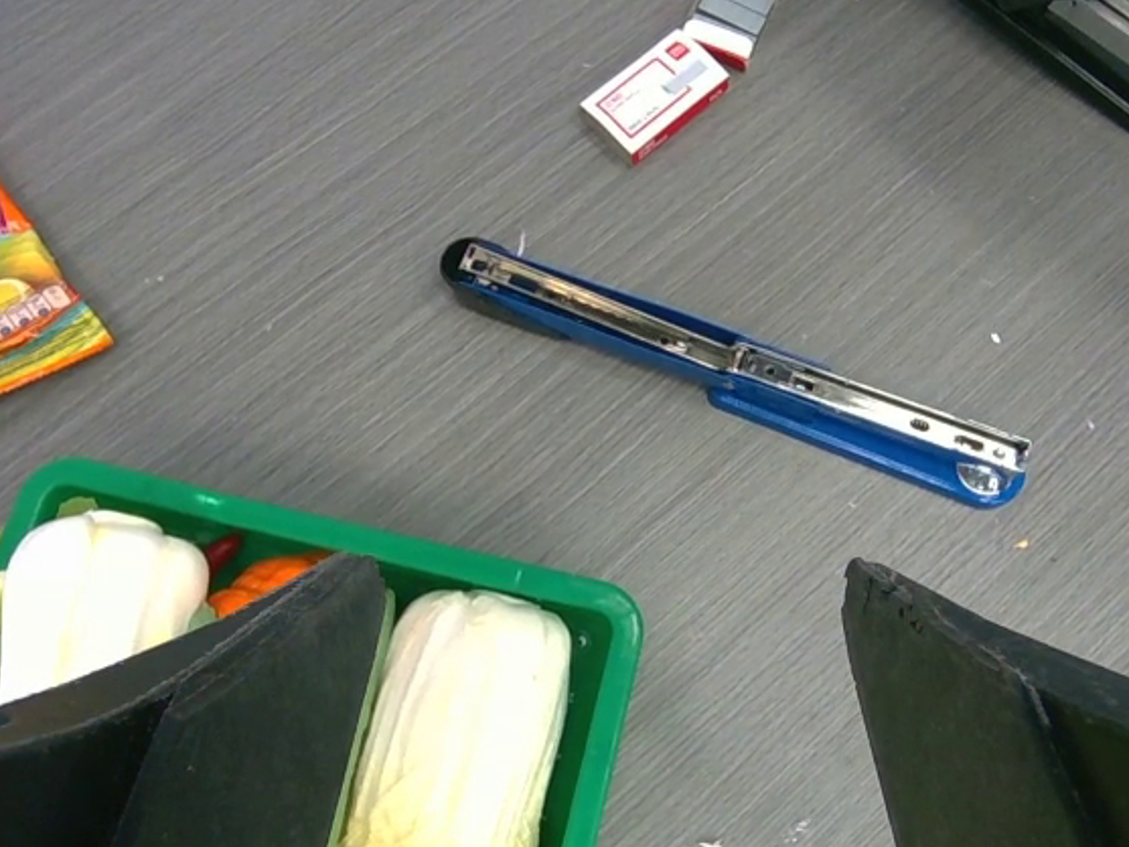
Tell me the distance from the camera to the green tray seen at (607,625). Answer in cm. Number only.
30.1
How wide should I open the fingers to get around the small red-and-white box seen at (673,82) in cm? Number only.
4.1
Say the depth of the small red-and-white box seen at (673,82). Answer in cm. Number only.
40.1
